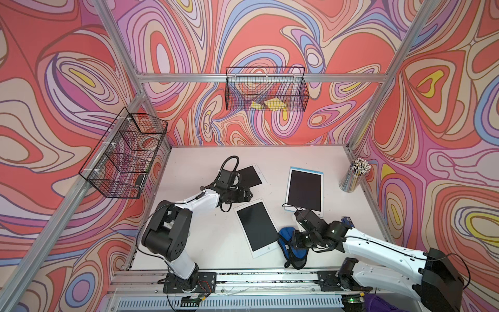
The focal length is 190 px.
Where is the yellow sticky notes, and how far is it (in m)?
(273, 103), 0.927 m
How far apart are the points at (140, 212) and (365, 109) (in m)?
1.330
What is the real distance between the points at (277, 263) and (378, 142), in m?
0.800
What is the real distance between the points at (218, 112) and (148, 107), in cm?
37.2
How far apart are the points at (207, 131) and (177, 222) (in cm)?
80.2
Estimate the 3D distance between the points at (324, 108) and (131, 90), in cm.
99.1
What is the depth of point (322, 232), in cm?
63.1
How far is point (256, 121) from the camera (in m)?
1.144
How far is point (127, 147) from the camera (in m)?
0.820
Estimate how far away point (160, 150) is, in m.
1.186
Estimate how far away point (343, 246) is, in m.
0.562
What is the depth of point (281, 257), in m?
0.805
